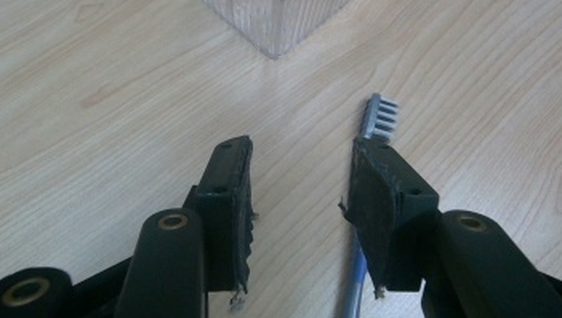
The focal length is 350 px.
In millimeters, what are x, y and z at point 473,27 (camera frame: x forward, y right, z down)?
(241, 132, -90)

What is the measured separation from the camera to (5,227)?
0.556 ft

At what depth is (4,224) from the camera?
170 millimetres

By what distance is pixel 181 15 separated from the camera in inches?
8.80

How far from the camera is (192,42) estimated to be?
0.22 meters

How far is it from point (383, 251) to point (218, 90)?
0.502ft

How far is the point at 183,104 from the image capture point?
201mm

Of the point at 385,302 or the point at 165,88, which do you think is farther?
the point at 165,88

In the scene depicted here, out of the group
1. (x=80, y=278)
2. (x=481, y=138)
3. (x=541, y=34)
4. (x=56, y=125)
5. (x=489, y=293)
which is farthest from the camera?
(x=541, y=34)

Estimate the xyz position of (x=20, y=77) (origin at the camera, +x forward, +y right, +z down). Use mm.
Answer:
(199, -155, -48)

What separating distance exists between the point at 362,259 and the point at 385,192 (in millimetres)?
104

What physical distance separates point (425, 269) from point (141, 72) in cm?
19.0

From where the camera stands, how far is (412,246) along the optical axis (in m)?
0.08

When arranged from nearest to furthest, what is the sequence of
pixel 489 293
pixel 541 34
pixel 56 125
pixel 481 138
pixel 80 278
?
pixel 489 293 → pixel 80 278 → pixel 56 125 → pixel 481 138 → pixel 541 34

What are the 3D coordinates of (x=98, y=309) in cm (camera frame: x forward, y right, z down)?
(6.3, -3.4, 2.8)

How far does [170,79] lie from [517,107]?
0.22 metres

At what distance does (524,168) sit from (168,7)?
0.24 m

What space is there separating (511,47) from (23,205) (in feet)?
1.02

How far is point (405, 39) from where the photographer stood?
0.762ft

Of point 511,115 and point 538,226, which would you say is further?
point 511,115

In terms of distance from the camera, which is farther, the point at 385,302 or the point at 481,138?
the point at 481,138

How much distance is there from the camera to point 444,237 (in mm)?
70

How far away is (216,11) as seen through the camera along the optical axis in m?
0.22
